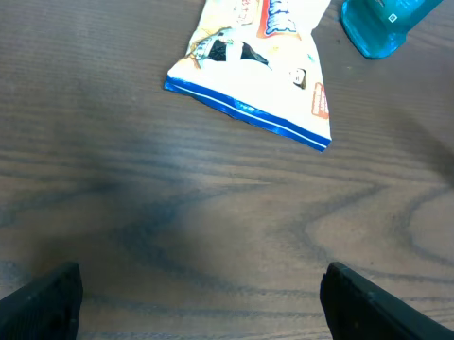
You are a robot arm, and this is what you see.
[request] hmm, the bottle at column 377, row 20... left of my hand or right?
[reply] right
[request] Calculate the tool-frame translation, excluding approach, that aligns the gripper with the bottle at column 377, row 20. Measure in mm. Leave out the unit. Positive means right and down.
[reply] (177, -73)
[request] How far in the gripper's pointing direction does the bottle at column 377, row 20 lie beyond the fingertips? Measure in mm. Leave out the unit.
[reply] 267
